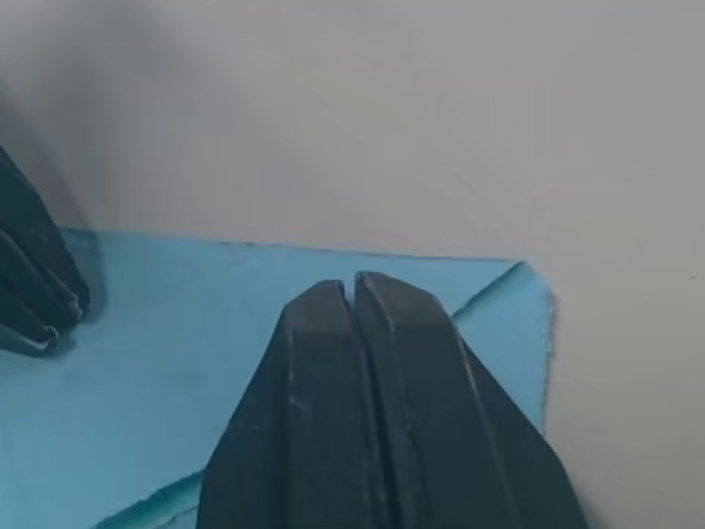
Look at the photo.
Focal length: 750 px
* **distance camera to point (108, 269):** 11.3 centimeters
* **point (294, 280) distance from point (136, 240):** 2.8 centimeters
* **camera-to-point (294, 280) distance:** 10.5 centimeters
* **farther from viewpoint point (424, 432) vs point (424, 229):** point (424, 229)
* **depth of point (0, 455):** 9.5 centimeters
* **distance camera to point (136, 240):** 11.5 centimeters
* **point (313, 470) z distance from camera:** 6.2 centimeters
